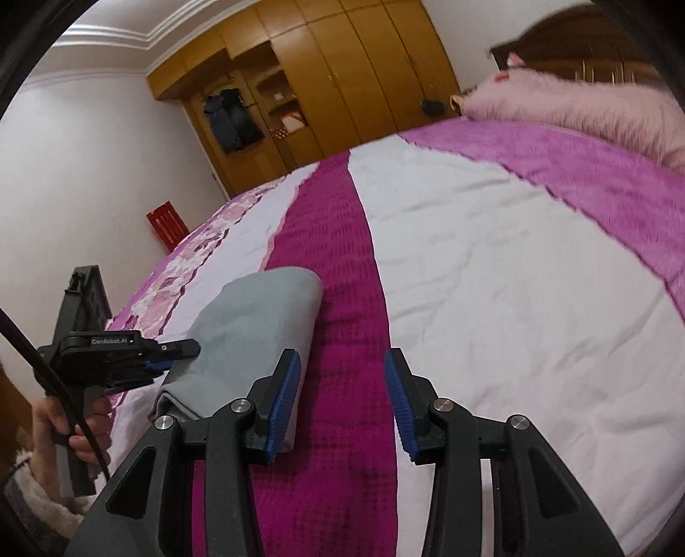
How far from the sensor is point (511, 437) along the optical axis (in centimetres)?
6.0

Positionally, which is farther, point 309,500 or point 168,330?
point 168,330

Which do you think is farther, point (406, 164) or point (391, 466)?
point (406, 164)

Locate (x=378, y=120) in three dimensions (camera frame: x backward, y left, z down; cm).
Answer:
(-226.6, -36.2, -168.8)

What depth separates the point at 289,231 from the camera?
516 millimetres

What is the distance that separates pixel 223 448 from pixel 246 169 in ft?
11.897

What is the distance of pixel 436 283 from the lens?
0.244 meters

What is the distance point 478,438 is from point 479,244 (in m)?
0.250

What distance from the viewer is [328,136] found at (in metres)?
2.396

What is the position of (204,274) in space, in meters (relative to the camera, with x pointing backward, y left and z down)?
(-0.516, 0.300, -0.028)

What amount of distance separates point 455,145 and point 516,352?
0.710 m

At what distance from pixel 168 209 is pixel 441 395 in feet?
8.541

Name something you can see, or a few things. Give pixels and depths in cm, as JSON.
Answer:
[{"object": "wooden wardrobe", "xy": [326, 85], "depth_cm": 205.6}, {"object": "red crate", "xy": [167, 223], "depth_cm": 195.0}]

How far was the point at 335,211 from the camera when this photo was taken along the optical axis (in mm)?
511

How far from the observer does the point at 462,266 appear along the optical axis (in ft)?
0.817

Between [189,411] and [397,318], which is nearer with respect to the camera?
[189,411]

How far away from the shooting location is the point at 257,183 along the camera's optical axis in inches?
125.18

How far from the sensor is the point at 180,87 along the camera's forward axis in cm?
206.4
